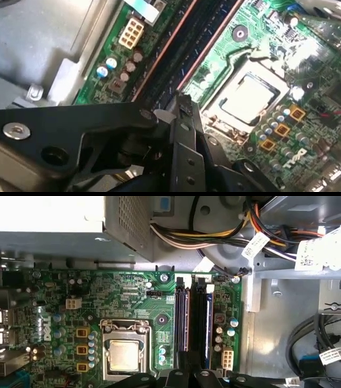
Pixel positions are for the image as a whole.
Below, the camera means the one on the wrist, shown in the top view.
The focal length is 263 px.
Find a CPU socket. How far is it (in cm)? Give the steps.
Location: (246, 99)
Opposite edges: (222, 122), (272, 70)
Size in pixels = sqrt((272 - 222)^2 + (122 - 70)^2) = 72 px
Real size ≈ 5.7 cm
Distance = focal length * real size / size in pixels = 263 * 5.7 / 72 = 20.8 cm
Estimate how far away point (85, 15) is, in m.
0.196
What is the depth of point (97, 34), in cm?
19.9
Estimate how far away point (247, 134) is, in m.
0.232
